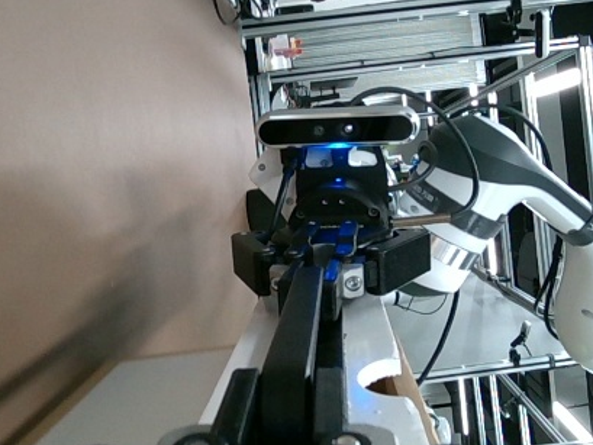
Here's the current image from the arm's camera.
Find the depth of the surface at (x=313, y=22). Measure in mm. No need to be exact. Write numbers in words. One thousand three hundred fifty-six millimetres
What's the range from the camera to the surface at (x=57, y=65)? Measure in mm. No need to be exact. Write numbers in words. Three hundred eighty-two millimetres
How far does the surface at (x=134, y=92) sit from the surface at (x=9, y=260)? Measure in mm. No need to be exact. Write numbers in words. Two hundred seventy-one millimetres
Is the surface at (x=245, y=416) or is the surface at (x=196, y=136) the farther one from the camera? The surface at (x=196, y=136)
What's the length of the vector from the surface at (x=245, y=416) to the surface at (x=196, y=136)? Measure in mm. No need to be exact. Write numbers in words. Six hundred seventy-nine millimetres
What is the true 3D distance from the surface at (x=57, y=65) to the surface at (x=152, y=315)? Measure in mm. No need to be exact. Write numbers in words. Two hundred forty-five millimetres
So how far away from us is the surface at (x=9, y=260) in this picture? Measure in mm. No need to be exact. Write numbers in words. Three hundred six millimetres
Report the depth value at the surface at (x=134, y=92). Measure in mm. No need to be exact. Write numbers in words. Five hundred thirty-five millimetres
